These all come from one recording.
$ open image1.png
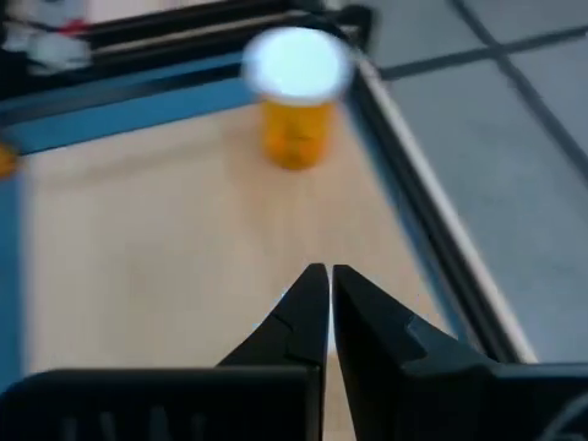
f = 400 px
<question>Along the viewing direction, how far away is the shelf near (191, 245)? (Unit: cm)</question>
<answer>Roughly 22 centimeters</answer>
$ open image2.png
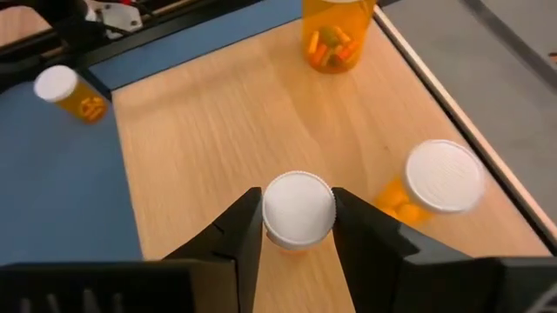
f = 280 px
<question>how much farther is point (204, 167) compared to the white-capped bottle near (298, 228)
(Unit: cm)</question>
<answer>Roughly 8 centimeters</answer>
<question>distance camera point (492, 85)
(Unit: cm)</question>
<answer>Roughly 122 centimeters</answer>
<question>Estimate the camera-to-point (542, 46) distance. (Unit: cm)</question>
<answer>Roughly 126 centimeters</answer>
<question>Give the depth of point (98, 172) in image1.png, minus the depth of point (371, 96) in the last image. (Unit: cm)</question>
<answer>5 centimeters</answer>
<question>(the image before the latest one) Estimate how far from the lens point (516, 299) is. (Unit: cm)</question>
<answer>Roughly 118 centimeters</answer>
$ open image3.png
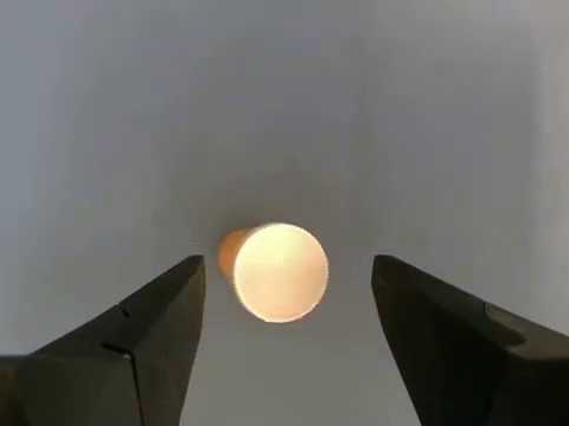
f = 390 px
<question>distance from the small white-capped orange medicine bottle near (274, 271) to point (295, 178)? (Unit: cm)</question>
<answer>Roughly 7 centimeters</answer>
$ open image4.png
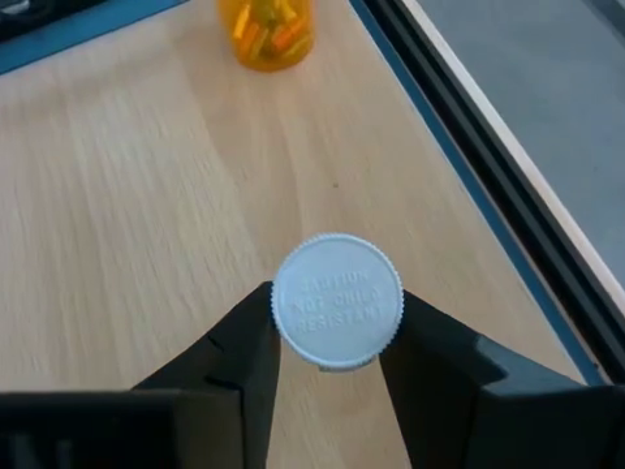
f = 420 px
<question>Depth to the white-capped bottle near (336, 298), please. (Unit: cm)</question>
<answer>Roughly 8 centimeters</answer>
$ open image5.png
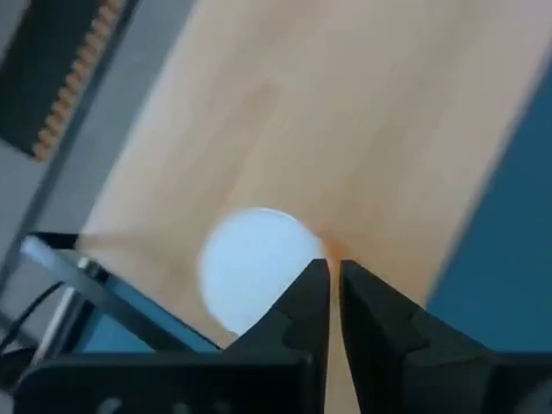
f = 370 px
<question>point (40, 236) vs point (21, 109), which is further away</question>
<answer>Point (21, 109)</answer>
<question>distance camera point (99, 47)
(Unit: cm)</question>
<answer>Roughly 154 centimeters</answer>
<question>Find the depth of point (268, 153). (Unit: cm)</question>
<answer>Roughly 21 centimeters</answer>
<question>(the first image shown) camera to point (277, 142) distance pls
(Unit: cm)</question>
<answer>Roughly 22 centimeters</answer>
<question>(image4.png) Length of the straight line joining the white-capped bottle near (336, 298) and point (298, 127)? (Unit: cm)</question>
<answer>Roughly 11 centimeters</answer>
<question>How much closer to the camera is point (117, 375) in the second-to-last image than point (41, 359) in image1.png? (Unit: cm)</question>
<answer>4 centimeters</answer>
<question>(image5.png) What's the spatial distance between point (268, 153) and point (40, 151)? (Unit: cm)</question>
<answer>Roughly 168 centimeters</answer>
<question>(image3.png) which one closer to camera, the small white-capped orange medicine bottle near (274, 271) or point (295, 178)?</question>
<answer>The small white-capped orange medicine bottle near (274, 271)</answer>
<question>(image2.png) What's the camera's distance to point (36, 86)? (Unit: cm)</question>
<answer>Roughly 32 centimeters</answer>
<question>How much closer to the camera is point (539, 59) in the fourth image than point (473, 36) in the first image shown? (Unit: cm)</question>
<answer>41 centimeters</answer>
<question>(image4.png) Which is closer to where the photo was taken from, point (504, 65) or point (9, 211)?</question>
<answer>Point (9, 211)</answer>
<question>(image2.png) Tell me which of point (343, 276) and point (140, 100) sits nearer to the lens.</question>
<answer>Point (343, 276)</answer>
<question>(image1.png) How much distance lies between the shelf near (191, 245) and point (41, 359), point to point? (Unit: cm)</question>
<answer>Roughly 9 centimeters</answer>
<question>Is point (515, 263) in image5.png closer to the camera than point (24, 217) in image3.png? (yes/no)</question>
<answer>No</answer>
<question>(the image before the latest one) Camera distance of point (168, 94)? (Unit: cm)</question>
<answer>Roughly 18 centimeters</answer>
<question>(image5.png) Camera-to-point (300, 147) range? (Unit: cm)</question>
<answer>Roughly 20 centimeters</answer>
